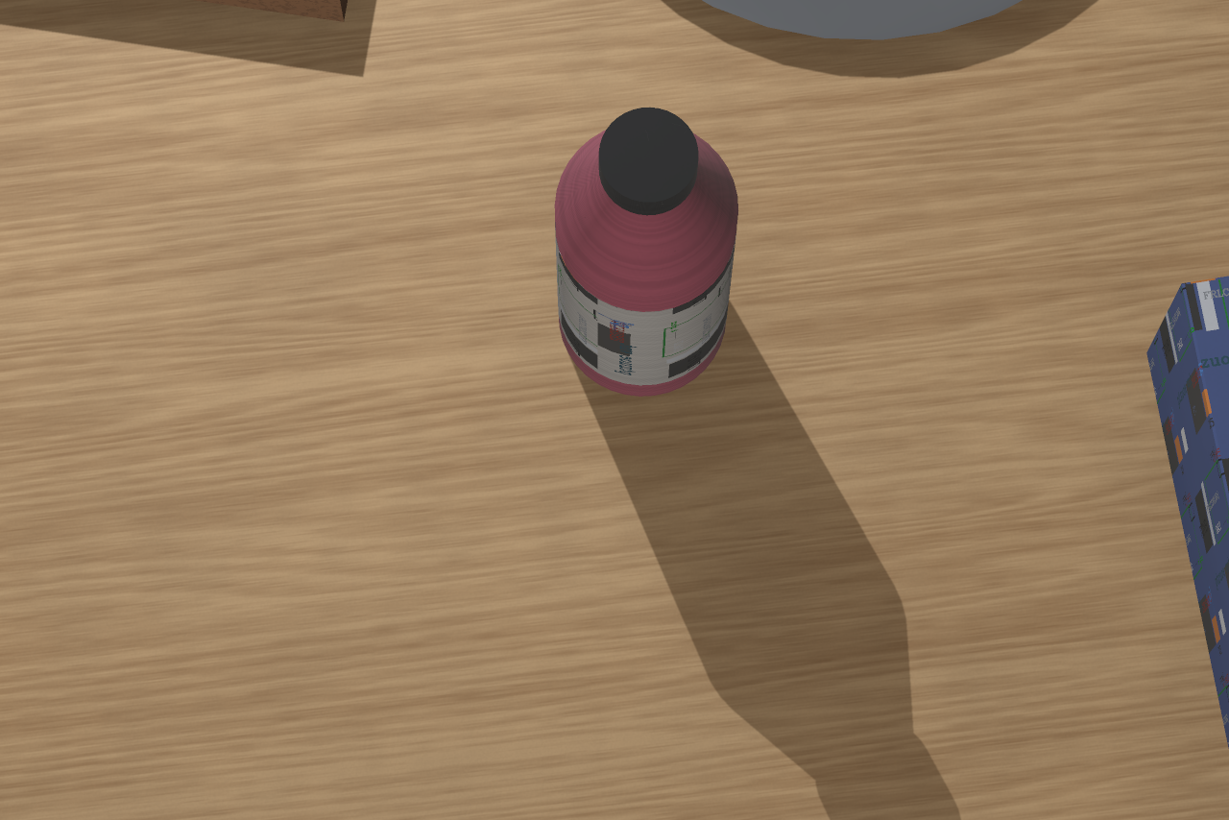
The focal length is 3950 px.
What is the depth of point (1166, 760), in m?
1.31
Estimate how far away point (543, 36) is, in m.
1.38
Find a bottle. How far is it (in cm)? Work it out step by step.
Pixel: (644, 253)
Edges: (556, 252), (734, 252)
Size in the image = 734 - 556 = 178 px
Real size: about 5.6 cm
Distance from the camera = focal length * real size / size in the image = 3950 * 5.6 / 178 = 124.3 cm
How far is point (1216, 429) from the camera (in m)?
1.26
